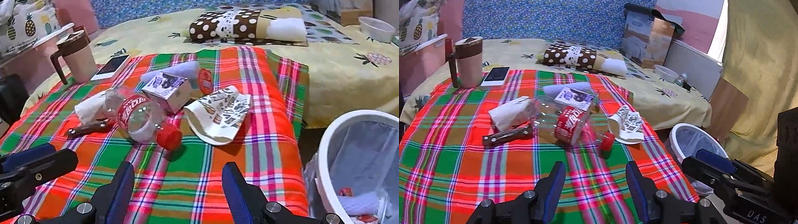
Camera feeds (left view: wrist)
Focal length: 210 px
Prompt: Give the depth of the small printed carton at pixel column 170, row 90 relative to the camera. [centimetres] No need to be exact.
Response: Estimated at 33 centimetres.

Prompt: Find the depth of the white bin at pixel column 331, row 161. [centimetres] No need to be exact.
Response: Looks like 27 centimetres.

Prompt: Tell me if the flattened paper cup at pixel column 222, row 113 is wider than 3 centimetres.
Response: yes

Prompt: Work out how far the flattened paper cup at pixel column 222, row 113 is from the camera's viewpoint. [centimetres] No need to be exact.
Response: The flattened paper cup at pixel column 222, row 113 sits about 29 centimetres away.

